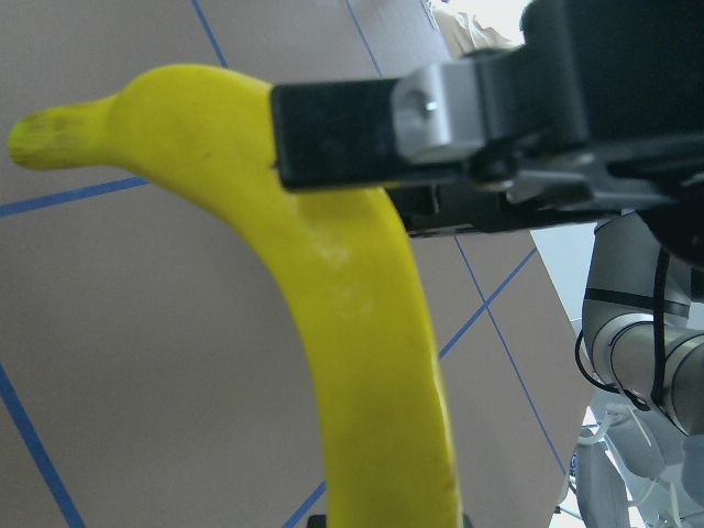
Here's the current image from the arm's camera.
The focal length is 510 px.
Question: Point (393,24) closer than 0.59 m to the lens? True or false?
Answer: False

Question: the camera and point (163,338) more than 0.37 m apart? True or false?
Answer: True

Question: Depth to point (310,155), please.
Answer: 0.106 m

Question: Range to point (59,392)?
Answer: 0.424 m

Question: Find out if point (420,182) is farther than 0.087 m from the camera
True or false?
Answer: True

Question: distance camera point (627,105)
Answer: 0.085 m

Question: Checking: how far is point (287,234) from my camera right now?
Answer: 0.132 m

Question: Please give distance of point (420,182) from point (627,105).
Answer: 0.043 m

